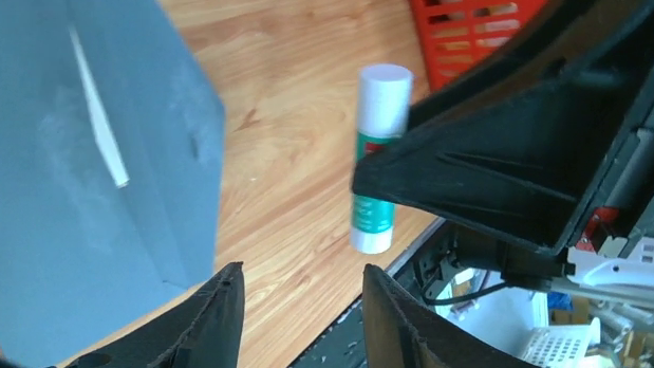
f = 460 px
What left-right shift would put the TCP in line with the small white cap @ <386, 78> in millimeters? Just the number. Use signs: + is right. 30
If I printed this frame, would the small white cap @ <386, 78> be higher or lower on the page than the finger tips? higher
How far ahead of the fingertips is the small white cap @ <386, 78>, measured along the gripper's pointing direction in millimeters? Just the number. 63
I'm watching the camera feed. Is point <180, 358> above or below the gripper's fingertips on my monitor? below
